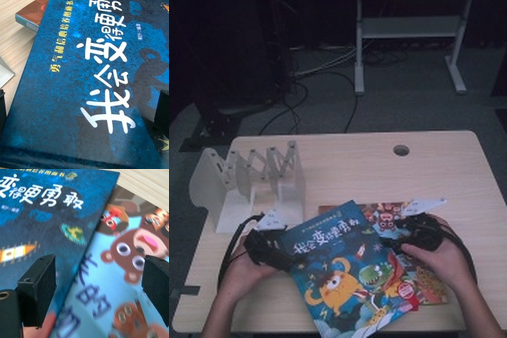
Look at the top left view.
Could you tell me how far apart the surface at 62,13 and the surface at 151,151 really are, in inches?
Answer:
Roughly 5.0 inches.
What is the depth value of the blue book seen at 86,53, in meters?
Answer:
Roughly 0.111 meters from the viewpoint.
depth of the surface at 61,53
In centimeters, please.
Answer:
Roughly 10.6 centimeters from the viewpoint.
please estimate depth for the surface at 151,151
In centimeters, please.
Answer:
Depth: 8.2 centimeters.
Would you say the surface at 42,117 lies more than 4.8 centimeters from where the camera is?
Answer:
Yes.
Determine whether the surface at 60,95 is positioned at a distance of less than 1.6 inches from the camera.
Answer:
No.
